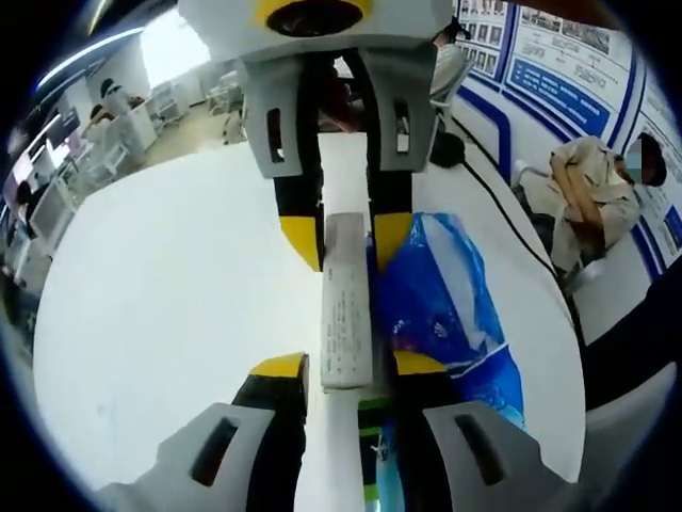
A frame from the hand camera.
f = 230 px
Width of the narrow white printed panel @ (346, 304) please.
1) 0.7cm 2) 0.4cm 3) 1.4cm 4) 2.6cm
4
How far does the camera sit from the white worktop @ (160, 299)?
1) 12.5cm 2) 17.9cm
2
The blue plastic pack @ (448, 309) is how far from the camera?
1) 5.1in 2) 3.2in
1
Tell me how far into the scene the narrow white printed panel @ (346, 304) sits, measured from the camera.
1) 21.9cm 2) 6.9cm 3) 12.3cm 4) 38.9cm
3
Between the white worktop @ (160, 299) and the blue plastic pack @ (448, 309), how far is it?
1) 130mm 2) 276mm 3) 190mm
2
